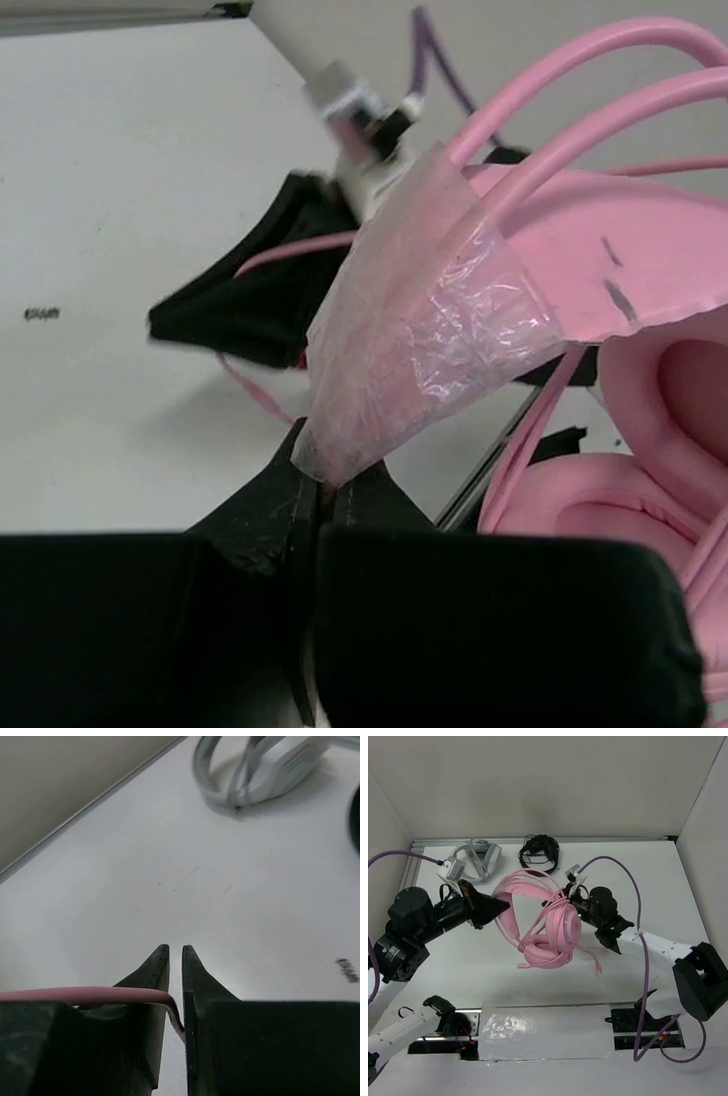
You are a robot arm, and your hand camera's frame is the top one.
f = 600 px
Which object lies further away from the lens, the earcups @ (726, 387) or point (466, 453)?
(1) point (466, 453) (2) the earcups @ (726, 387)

(1)

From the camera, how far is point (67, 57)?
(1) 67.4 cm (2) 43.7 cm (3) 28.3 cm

(1)

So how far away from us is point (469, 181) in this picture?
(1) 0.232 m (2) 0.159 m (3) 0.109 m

(3)

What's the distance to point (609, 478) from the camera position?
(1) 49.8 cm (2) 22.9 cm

(2)

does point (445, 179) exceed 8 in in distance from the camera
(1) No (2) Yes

(1)

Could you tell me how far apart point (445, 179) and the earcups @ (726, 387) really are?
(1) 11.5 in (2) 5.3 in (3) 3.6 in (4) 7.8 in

(2)

